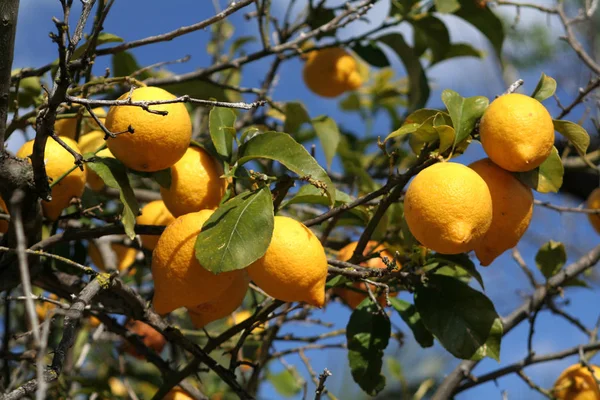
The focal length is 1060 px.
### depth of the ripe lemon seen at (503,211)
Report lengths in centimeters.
82.6cm

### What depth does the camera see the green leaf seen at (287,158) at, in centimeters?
83.2cm

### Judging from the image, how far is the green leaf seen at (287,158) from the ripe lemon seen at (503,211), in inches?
6.8in

